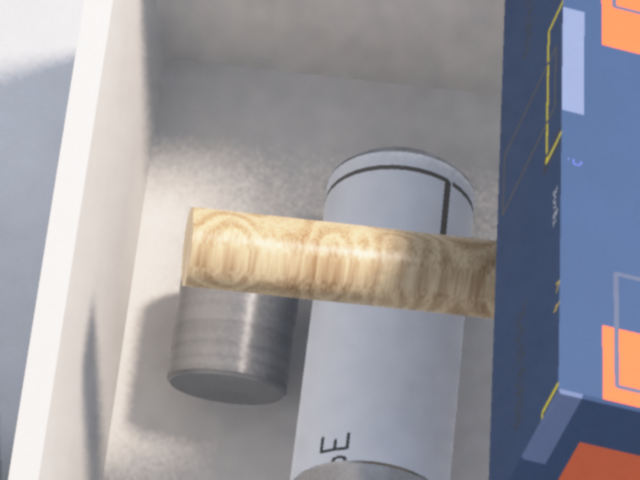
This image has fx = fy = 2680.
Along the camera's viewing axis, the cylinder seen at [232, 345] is 92.5 cm out.
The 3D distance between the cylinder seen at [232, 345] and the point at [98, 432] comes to 5.5 cm.
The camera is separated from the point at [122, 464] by 95.6 cm.
